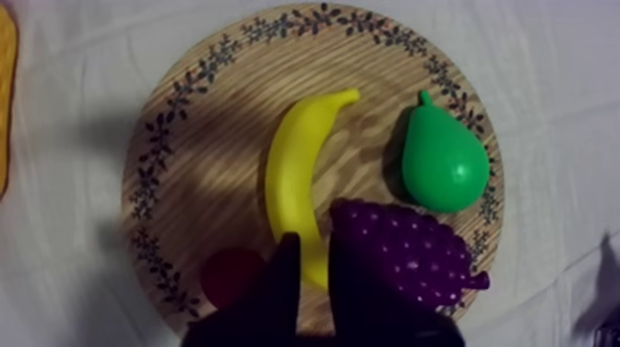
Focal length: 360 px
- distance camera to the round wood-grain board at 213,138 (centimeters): 27.0
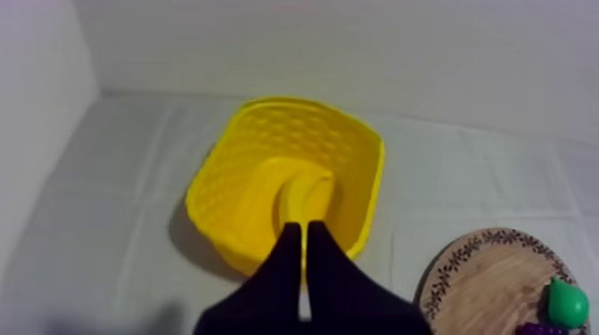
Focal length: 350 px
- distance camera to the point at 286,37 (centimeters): 52.4
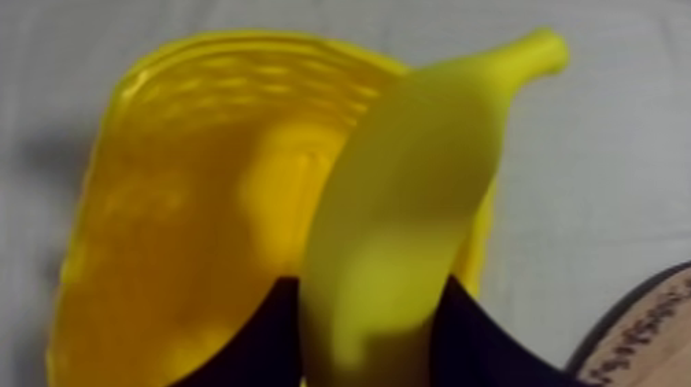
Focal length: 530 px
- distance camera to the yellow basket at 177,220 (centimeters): 30.8
